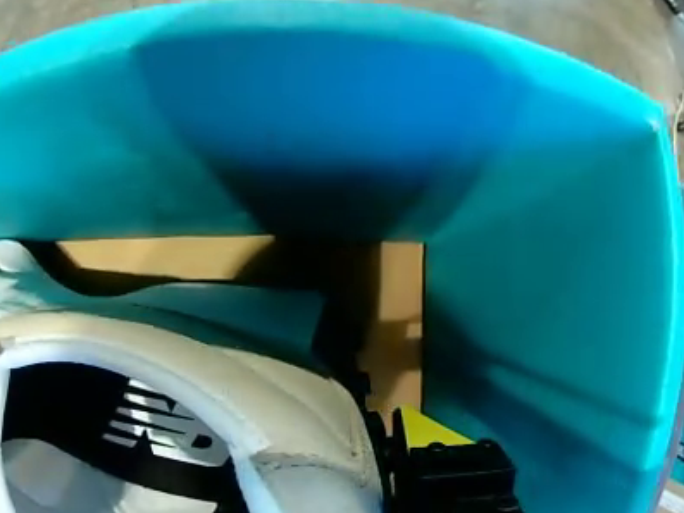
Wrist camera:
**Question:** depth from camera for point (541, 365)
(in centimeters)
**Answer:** The camera is 8.6 centimeters from point (541, 365).

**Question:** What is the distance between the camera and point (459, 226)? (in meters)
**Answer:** Approximately 0.136 meters.

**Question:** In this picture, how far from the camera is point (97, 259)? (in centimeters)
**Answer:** Around 15.8 centimeters.

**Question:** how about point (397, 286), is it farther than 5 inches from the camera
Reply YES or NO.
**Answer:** YES.

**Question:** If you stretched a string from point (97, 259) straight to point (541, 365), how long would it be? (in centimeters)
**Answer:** The distance is about 19.8 centimeters.

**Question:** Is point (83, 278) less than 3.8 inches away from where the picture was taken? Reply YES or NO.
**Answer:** NO.

